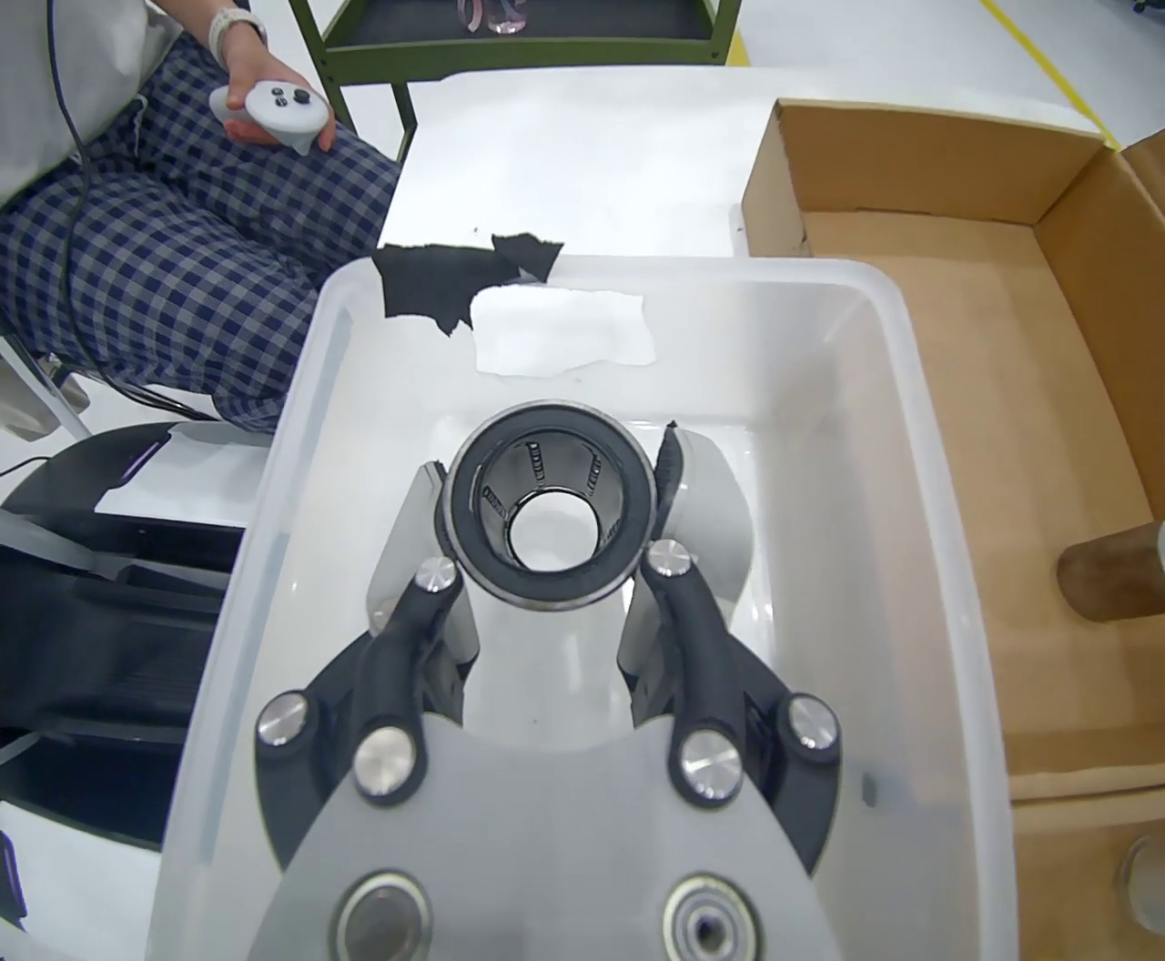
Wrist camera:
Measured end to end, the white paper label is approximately 7.0 cm.
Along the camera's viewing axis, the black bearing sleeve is 21.7 cm out.
